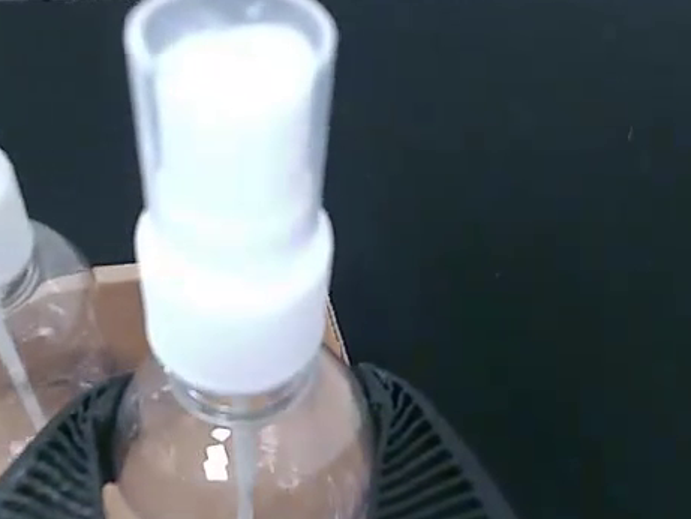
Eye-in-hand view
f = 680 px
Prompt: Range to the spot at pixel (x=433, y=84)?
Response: 11.6 inches

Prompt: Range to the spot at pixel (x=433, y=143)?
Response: 11.0 inches

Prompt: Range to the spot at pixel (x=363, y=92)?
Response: 11.3 inches

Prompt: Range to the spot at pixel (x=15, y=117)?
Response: 9.8 inches

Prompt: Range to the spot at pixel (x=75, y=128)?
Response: 9.9 inches

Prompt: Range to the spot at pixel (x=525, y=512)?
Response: 8.1 inches

